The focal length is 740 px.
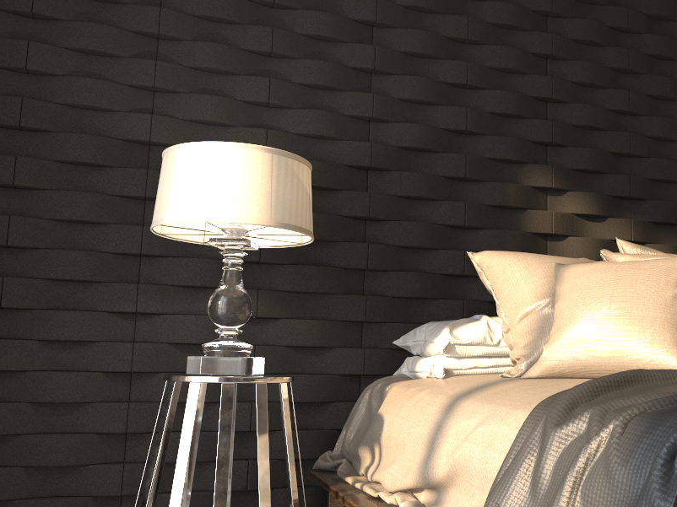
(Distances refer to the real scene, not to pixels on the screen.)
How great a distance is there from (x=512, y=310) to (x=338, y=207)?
0.84 metres

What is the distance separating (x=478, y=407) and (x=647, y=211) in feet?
6.01

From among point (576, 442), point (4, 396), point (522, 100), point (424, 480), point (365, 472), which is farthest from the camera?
point (522, 100)

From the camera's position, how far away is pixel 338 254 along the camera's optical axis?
284cm

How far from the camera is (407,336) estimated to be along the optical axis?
9.03 feet

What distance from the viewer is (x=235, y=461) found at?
2.65 meters

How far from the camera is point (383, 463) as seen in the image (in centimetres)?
224

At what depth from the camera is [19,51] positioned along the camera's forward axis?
266 cm

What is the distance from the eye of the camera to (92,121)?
8.92 ft

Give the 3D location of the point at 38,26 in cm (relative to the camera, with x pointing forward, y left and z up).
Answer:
(273, 102, 78)

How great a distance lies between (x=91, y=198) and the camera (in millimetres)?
2651

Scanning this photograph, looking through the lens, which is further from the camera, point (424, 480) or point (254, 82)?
point (254, 82)

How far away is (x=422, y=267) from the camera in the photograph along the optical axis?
2.93 m

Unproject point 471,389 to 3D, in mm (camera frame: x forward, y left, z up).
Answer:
(2027, -366, -377)

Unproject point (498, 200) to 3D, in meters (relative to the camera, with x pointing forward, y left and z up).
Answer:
(3.01, -0.66, 0.22)

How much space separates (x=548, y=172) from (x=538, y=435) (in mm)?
1915

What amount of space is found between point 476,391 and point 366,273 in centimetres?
98

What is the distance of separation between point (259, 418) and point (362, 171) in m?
1.20

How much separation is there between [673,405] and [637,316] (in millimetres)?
754

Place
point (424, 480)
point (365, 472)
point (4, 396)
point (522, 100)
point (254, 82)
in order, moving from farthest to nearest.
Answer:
point (522, 100) > point (254, 82) > point (4, 396) > point (365, 472) > point (424, 480)

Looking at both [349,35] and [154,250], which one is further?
[349,35]

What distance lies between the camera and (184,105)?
2779 mm

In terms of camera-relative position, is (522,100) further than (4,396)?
Yes
